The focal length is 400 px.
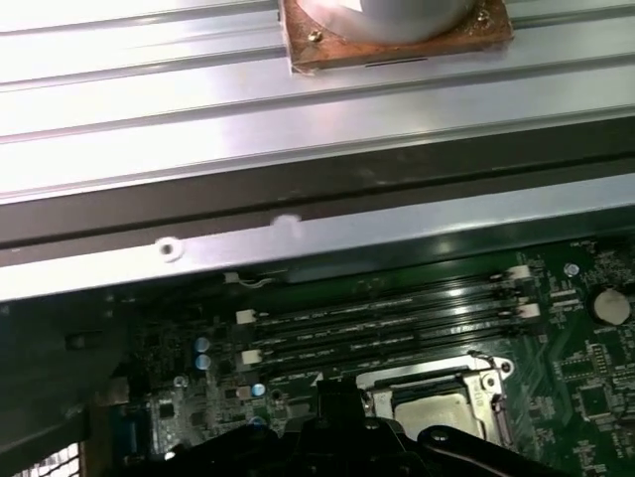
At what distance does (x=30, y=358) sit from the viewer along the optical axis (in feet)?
0.372

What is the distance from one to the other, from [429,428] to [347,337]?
0.109 metres

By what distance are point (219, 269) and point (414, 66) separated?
0.827 feet

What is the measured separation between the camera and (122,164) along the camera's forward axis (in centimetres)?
25.4

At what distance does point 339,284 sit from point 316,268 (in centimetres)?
2.3

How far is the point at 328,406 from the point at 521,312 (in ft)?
0.442

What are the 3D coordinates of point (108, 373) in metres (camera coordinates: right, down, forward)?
(-0.085, 0.054, 0.161)

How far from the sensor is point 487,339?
21.7 cm

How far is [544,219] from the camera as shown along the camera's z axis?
0.079 m

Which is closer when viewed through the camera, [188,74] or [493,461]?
[493,461]

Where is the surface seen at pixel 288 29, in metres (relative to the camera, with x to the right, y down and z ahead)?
(-0.019, -0.146, 0.268)

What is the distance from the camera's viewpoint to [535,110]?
0.269 meters

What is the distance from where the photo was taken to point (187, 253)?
2.94 inches

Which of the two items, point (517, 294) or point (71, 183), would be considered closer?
point (517, 294)

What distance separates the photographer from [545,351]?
218 mm

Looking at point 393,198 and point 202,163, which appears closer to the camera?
point 393,198

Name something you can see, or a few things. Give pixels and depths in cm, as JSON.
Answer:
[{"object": "cover", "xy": [422, 375], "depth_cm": 21.1}]

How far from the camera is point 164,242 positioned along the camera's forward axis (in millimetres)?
75
